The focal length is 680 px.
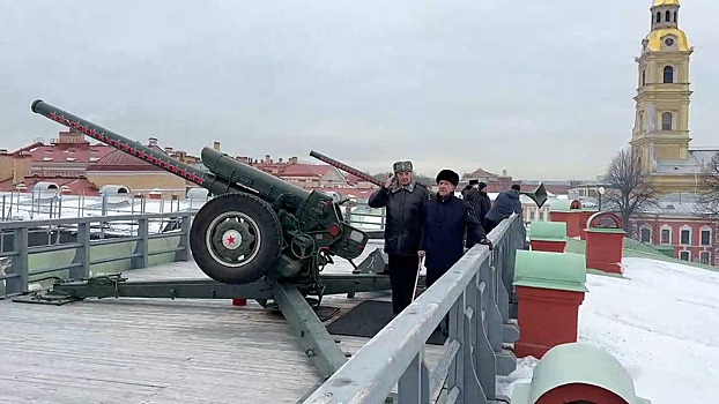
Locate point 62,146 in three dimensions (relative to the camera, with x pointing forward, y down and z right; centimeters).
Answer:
(5169, -425, -2247)

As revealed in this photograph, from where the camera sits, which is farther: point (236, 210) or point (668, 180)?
point (668, 180)

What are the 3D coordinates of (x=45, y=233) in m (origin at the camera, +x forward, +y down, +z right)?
(16.75, 0.78, -7.71)

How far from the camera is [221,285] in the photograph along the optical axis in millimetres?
6898

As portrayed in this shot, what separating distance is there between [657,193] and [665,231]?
206 inches

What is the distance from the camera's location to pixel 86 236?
9016 millimetres

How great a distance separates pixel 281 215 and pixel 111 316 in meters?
1.99

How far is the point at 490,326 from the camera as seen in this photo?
15.0ft

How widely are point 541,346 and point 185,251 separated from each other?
27.2 ft

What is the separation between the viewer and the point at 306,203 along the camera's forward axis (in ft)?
21.9

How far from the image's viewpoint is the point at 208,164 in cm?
706

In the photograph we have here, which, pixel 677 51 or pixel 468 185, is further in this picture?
pixel 677 51

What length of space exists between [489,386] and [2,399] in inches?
119

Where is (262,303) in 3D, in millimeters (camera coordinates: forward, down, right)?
(7273, 1079, -1029)

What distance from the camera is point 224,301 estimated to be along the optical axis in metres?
7.84

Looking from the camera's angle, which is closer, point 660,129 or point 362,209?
point 362,209

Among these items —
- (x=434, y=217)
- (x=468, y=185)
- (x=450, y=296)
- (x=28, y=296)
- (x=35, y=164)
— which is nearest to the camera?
(x=450, y=296)

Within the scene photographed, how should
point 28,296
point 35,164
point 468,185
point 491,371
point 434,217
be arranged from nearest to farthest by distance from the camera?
point 491,371
point 434,217
point 28,296
point 468,185
point 35,164

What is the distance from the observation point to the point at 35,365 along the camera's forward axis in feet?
16.7

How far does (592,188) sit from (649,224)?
10736 millimetres

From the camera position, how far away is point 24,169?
45.1 m

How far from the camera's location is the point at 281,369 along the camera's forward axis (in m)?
5.07

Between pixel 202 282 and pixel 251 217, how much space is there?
1.10 m
